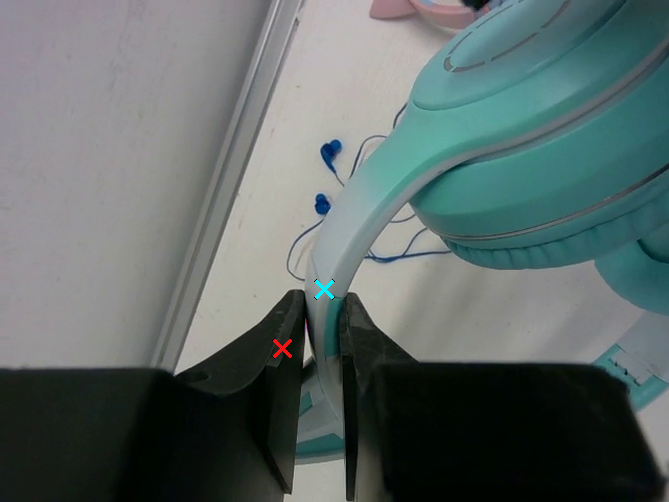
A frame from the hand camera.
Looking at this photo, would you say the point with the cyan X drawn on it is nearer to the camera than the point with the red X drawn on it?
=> no
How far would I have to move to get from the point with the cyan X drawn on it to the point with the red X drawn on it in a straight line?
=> Approximately 2.9 cm.
